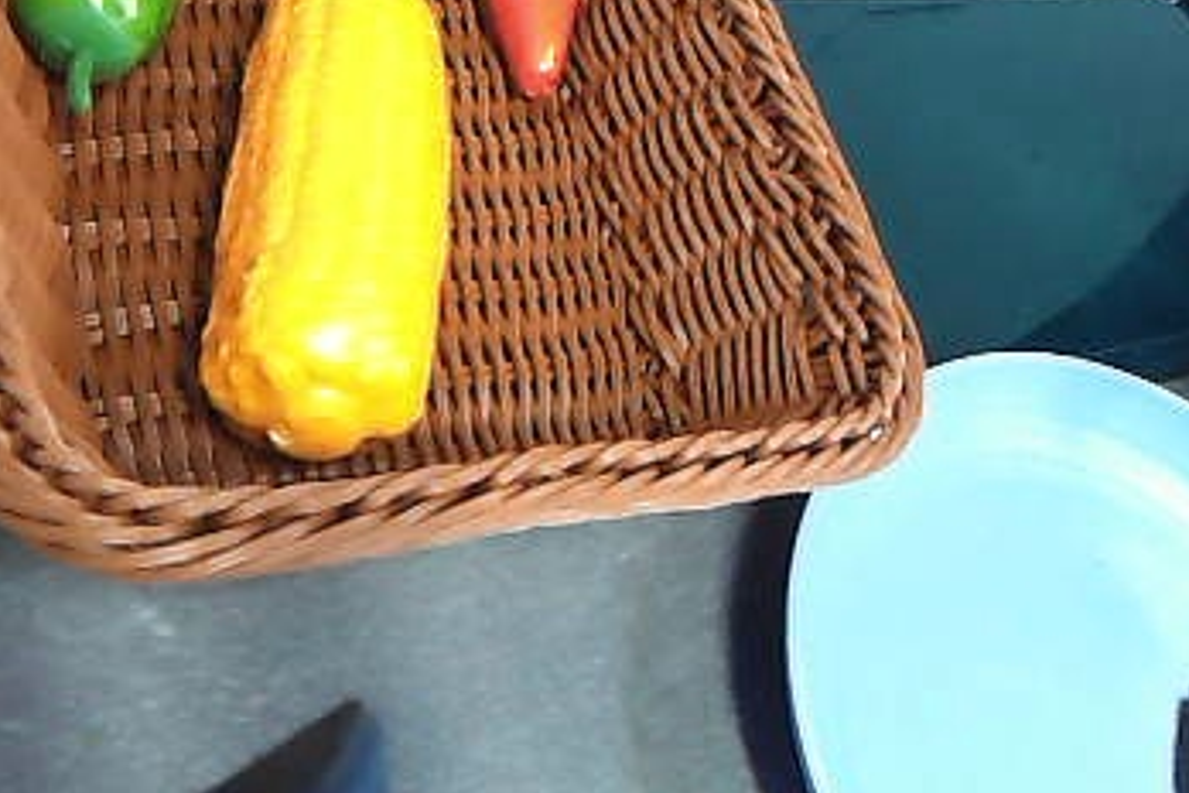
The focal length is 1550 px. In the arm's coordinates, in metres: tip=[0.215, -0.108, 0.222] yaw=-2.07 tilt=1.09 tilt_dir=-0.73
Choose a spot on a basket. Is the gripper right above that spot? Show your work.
Basket: pixel (695, 275)
Spot straight below the gripper: below the picture
Offset right in the picture ≈ 0.047 m
Offset up in the picture ≈ 0.207 m
Picture right, in the arm's axes = (cos(yaw), sin(yaw)) = (cos(-2.07), sin(-2.07)) = (-0.479, -0.878)
Picture up, in the arm's axes = (-sin(yaw), cos(yaw)) = (0.878, -0.479)
Move = offset right × picture right + offset up × picture up = 0.047 × (-0.479, -0.878) + 0.207 × (0.878, -0.479) = (0.159, -0.140) m
Goal = tip + move = (0.215, -0.108) + (0.159, -0.140) = (0.374, -0.248) m
Distance to move = √(0.159² + (-0.140)²) = 0.212 m
Lined up (within 0.02 m)? 0.212 ≥ 0.02, so no
